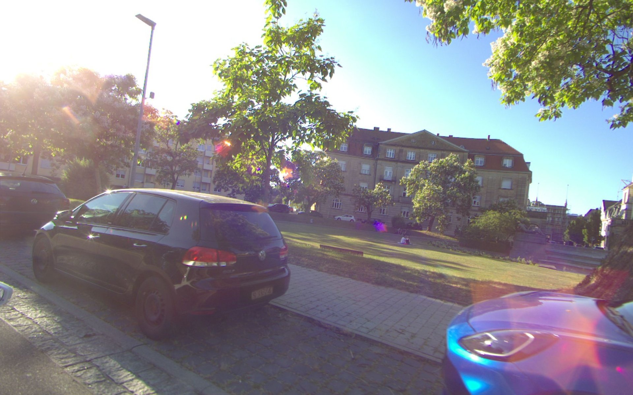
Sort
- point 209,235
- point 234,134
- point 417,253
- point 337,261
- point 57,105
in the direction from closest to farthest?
point 209,235 → point 337,261 → point 234,134 → point 57,105 → point 417,253

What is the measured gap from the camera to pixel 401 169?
232ft

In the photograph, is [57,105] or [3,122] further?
[3,122]

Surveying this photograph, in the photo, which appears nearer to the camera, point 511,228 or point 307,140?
point 307,140

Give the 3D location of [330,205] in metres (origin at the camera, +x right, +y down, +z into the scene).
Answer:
(2.74, -0.18, 71.14)

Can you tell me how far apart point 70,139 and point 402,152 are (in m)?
64.0

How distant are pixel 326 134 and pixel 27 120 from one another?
35.9ft

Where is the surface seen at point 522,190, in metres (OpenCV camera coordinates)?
(40.68, -2.97, 64.67)

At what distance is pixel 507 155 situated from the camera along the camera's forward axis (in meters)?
67.1

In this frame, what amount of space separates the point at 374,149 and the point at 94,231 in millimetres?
71162

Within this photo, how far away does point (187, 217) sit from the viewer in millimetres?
3415

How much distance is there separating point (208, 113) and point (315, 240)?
15.8m

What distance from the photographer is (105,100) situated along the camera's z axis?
42.0ft

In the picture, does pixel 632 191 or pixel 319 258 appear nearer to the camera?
pixel 319 258

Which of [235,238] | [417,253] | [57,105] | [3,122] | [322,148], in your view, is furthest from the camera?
[417,253]

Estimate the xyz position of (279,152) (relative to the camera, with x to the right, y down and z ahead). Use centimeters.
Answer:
(-133, -176, 1113)

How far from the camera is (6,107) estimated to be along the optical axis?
44.4ft

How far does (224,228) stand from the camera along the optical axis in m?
3.41

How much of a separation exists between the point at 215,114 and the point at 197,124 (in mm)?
663

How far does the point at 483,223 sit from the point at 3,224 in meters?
43.2

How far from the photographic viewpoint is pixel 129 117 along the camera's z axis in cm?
1365

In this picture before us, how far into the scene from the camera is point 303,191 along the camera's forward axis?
52242 mm

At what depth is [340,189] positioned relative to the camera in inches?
1910
